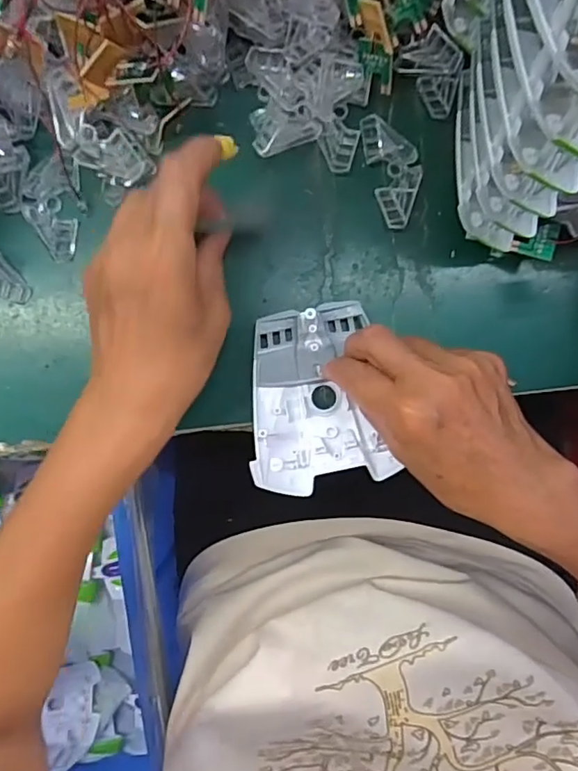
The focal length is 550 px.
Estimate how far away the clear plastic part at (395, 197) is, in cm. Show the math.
Endpoints: (418, 163), (396, 231)
True size ≈ 4.5 cm
Apparent size = √((418 - 396)² + (231 - 163)²) = 71 px
Depth = focal length · true size / apparent size = 550 · 4.5 / 71 = 34.9 cm
